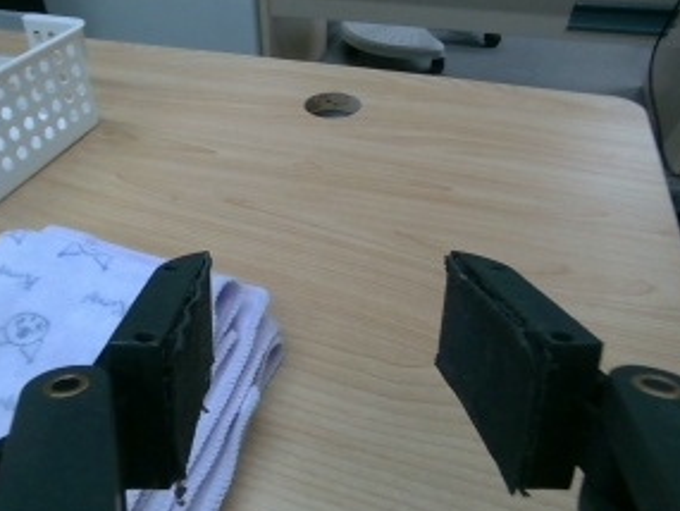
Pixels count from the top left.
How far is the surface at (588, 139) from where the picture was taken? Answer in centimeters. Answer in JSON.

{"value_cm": 41.5}

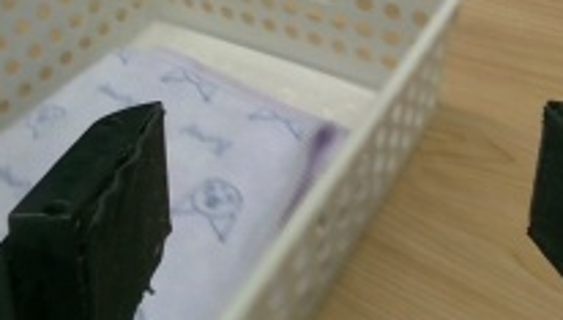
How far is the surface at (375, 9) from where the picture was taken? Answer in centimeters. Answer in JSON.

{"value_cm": 28.2}

